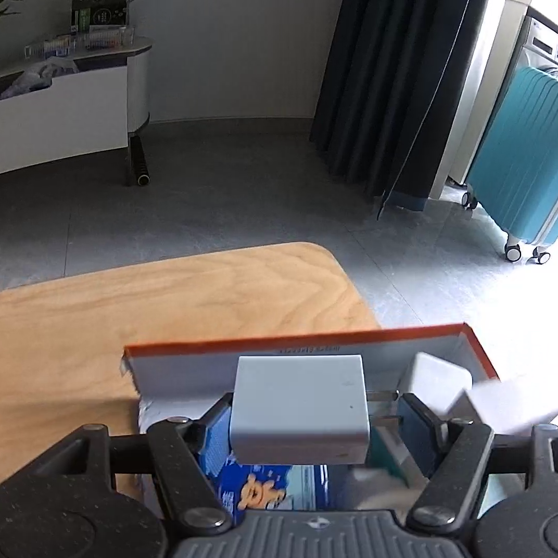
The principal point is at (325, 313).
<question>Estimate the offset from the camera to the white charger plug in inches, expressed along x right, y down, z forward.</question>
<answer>(-0.3, 1.3, 5.2)</answer>
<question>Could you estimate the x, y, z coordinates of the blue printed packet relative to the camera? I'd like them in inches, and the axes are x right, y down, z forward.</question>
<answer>(-1.2, 3.3, 6.9)</answer>
